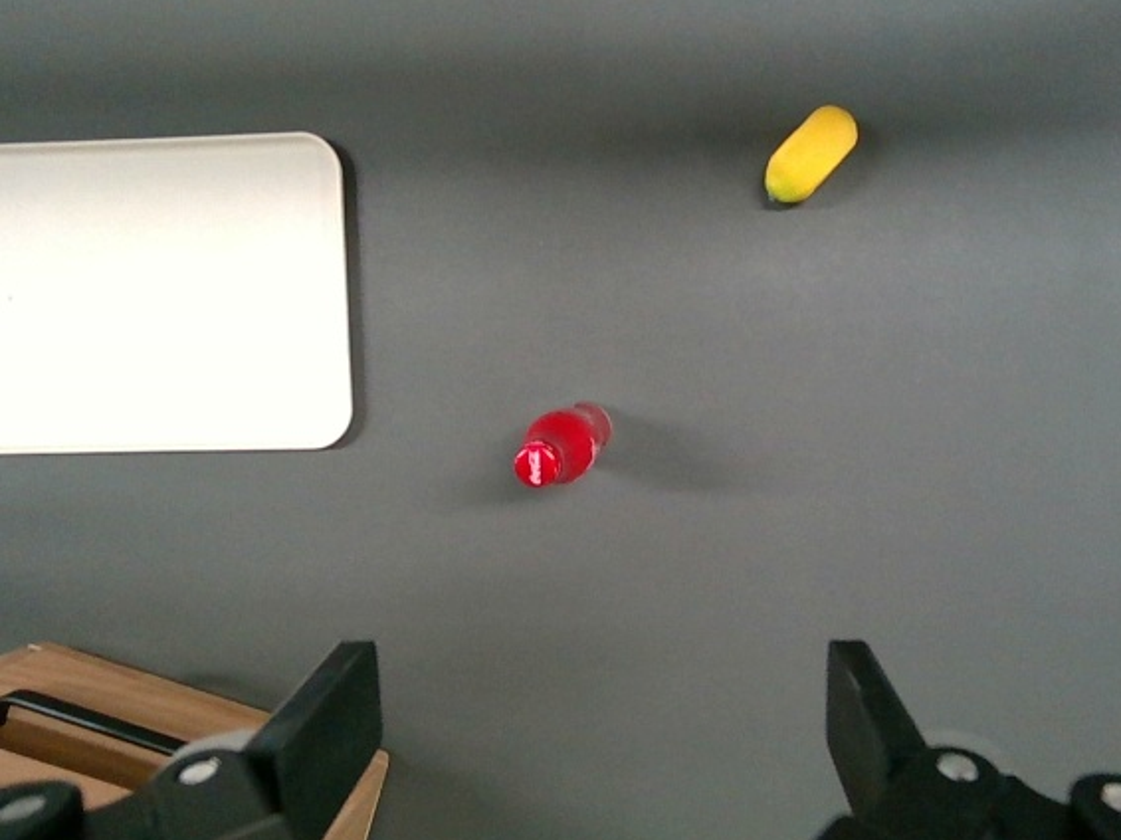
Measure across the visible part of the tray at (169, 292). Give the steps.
Real size ≈ 27.0 cm
Edge pixels: (173, 137), (177, 450)
Size in the image = √((177 - 173)² + (450 - 137)²) = 313 px
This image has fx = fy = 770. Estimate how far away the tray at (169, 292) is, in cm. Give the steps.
Distance = focal length × real size / size in the image = 770 × 27.0 / 313 = 66.4 cm
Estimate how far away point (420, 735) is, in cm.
67.3
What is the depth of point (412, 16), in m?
0.635
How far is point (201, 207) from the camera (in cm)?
65.1
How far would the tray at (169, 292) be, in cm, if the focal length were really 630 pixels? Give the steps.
Distance = focal length × real size / size in the image = 630 × 27.0 / 313 = 54.3 cm
